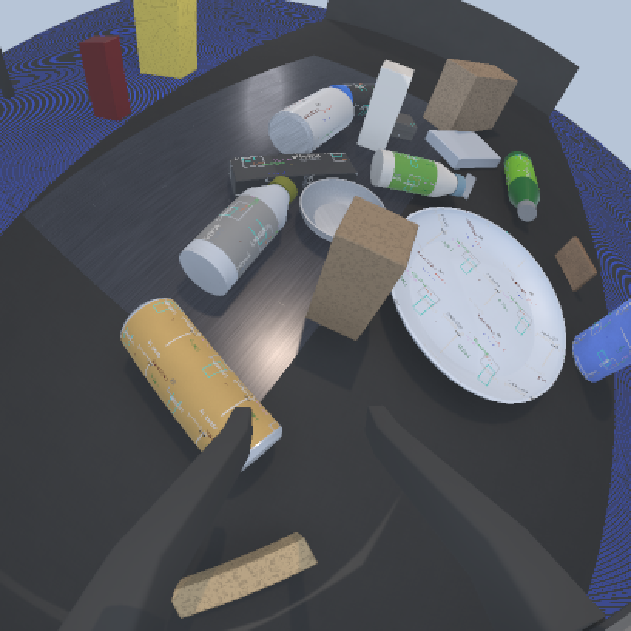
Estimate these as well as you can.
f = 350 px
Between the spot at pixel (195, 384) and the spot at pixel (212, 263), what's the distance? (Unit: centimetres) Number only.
9.9
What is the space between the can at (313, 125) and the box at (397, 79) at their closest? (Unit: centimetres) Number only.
1.7
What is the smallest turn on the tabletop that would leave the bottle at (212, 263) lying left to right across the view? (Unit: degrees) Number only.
61
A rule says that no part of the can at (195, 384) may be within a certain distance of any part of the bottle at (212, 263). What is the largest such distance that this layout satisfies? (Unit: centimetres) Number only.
3.6
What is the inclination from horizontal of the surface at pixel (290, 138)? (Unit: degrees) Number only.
90
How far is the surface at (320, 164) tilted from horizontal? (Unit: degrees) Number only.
0
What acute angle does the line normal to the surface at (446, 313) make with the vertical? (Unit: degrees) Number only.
0
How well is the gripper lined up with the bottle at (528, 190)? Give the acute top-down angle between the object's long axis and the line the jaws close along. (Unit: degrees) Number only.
67
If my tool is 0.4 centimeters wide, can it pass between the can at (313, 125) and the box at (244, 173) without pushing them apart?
Yep.
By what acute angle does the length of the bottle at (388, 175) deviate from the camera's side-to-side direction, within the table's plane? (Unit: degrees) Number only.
1
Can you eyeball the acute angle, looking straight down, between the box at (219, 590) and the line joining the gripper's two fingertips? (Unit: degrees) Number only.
26
